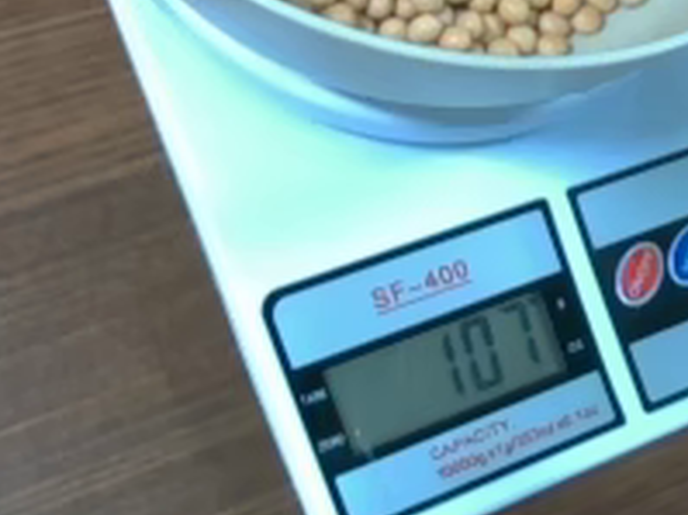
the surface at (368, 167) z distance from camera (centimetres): 25.3
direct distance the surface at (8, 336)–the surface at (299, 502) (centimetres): 7.1
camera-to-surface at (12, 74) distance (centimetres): 27.6
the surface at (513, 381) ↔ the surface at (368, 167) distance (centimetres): 5.7
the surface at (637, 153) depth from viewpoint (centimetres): 26.1
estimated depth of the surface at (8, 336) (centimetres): 26.3
